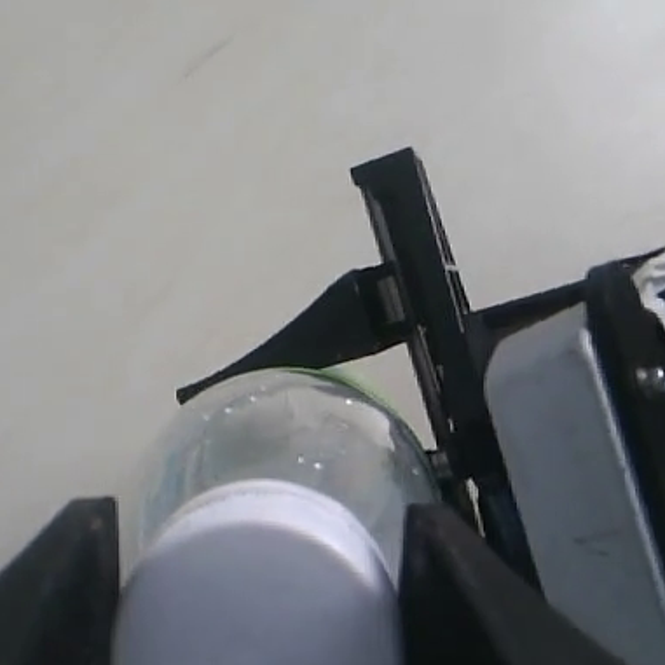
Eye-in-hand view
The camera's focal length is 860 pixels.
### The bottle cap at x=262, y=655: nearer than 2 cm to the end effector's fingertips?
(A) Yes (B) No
B

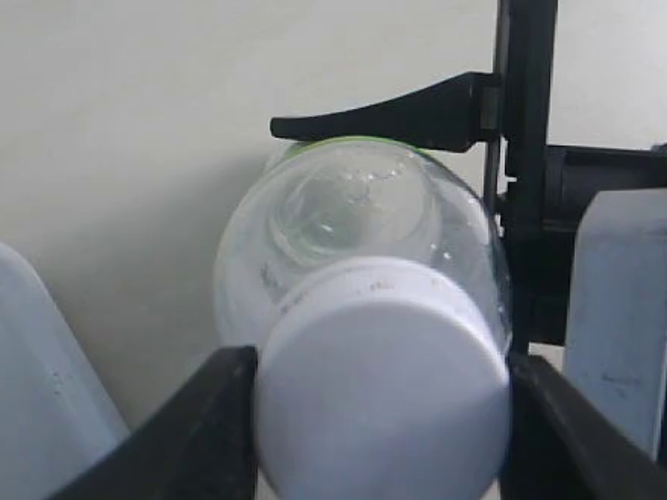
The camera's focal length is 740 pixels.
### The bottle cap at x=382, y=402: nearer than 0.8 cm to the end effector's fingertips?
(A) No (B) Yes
A

